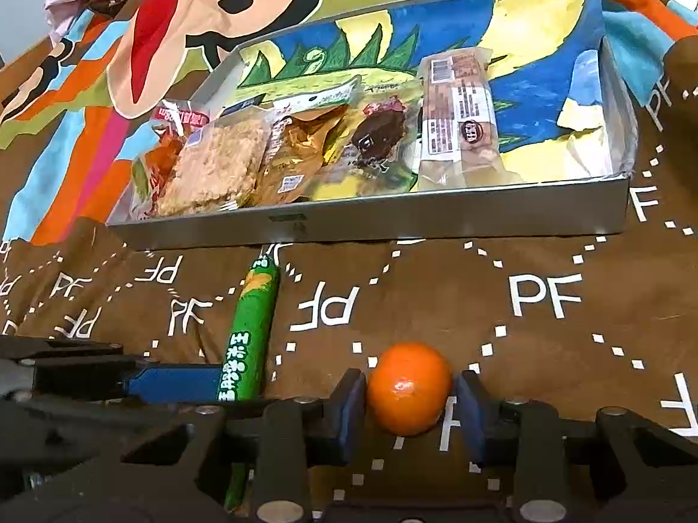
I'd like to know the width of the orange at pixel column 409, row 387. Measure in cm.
Approximately 2.5 cm.

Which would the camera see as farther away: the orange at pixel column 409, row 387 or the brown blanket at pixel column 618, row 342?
The brown blanket is the more distant one.

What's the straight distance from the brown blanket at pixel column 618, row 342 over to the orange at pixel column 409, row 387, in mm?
My estimate is 83 mm.

